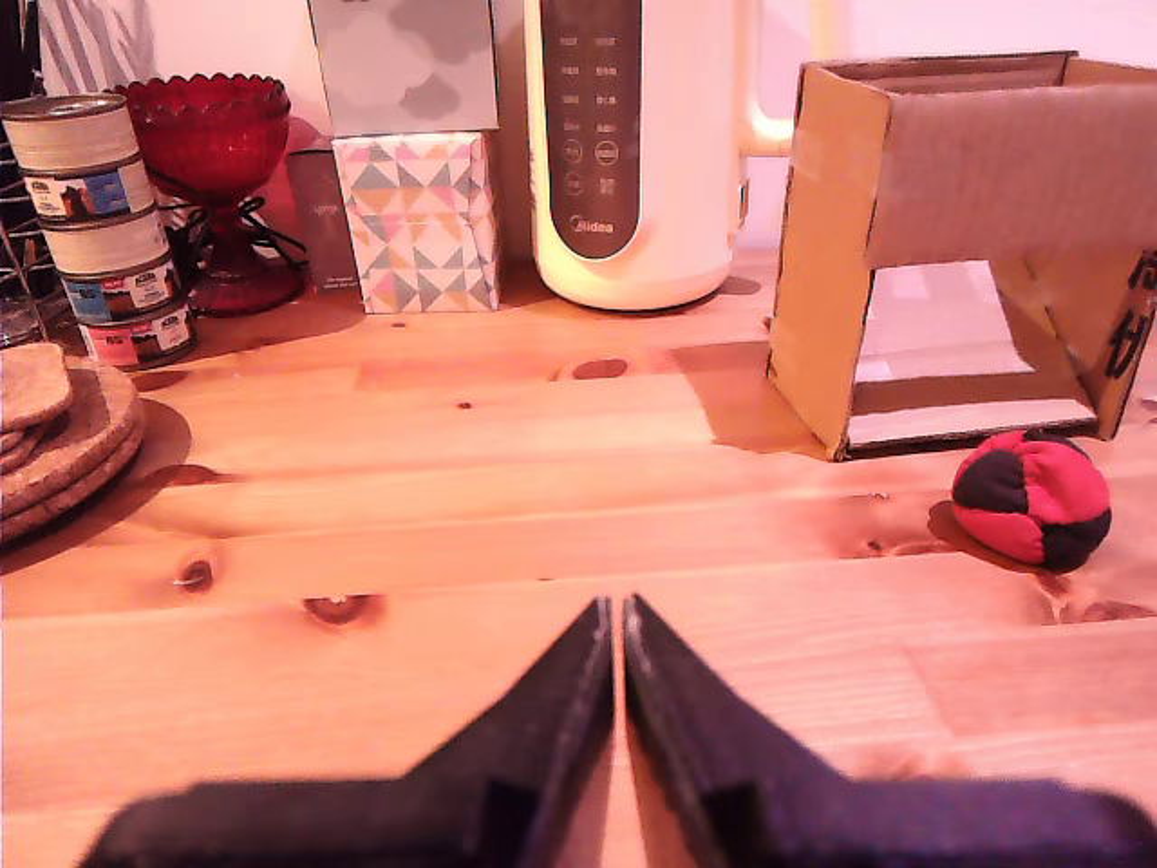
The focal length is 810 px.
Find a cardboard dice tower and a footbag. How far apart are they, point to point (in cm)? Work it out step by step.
Cardboard dice tower: at (987, 172), depth ≈ 35.5 cm
Footbag: at (1033, 500), depth ≈ 33.7 cm
Offset in the image plane ≈ 14.1 cm
Depth offset = 35.5 - 33.7 = 1.8 cm
Distance = sqrt(offset in the image plane^2 + depth offset^2) = sqrt(14.1^2 + 1.8^2) = 14.2 cm
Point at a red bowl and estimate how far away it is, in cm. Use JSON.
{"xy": [206, 136], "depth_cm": 53.4}
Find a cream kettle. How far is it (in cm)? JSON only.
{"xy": [633, 145], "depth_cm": 51.8}
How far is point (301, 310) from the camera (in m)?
0.605
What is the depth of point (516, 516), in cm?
38.1
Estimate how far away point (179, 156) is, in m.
0.540
